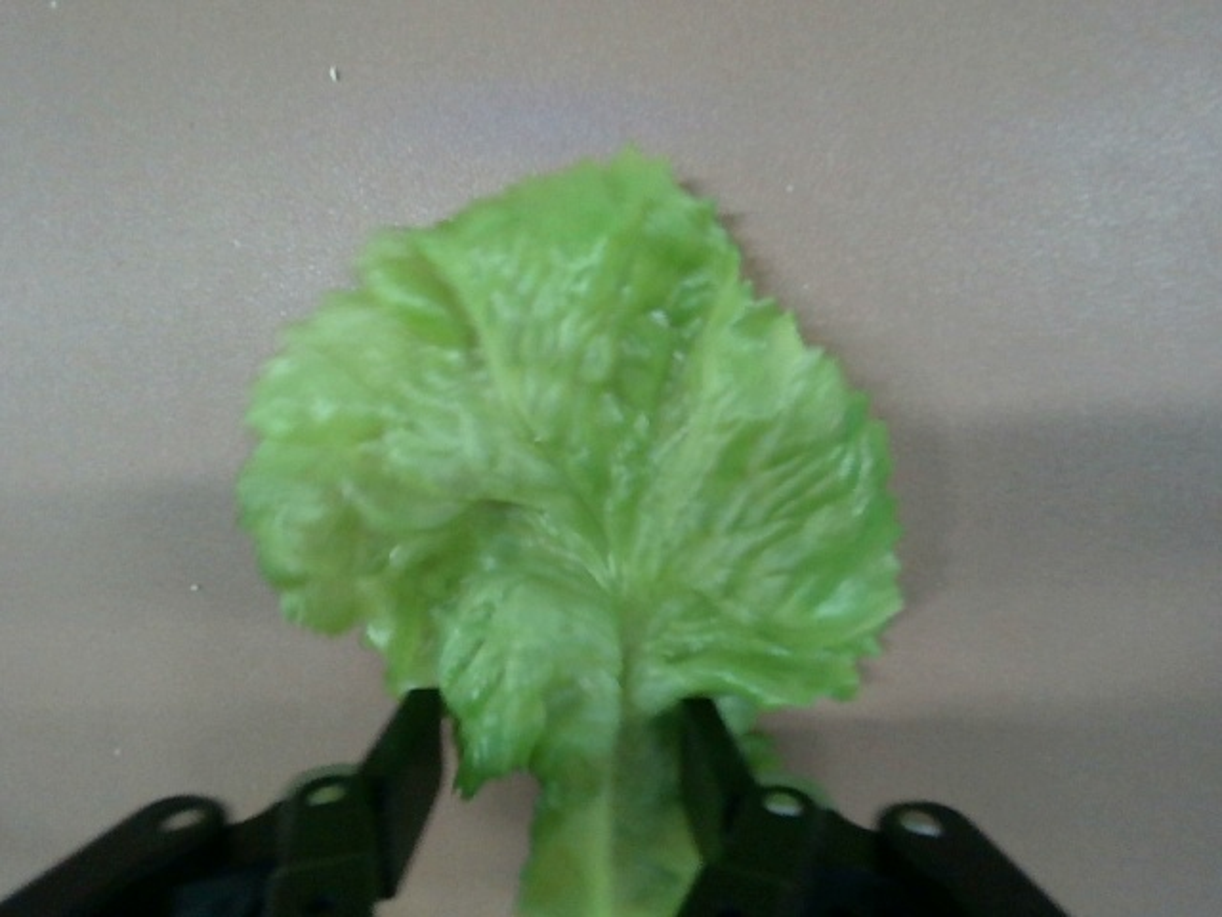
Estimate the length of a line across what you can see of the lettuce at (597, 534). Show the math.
Actual span ≈ 11.5 cm
Opposite edges: (369, 246), (749, 725)
Span in pixels = √((749 − 369)² + (725 − 246)²) = 611 px
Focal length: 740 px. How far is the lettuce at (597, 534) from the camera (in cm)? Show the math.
Depth = focal length × actual span ÷ span in pixels = 740 × 11.5 ÷ 611 = 13.9 cm
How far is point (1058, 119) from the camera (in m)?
0.131
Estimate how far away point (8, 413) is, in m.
0.182
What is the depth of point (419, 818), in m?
0.138
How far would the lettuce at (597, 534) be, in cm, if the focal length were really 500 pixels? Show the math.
Depth = focal length × actual span ÷ span in pixels = 500 × 11.5 ÷ 611 = 9.4 cm
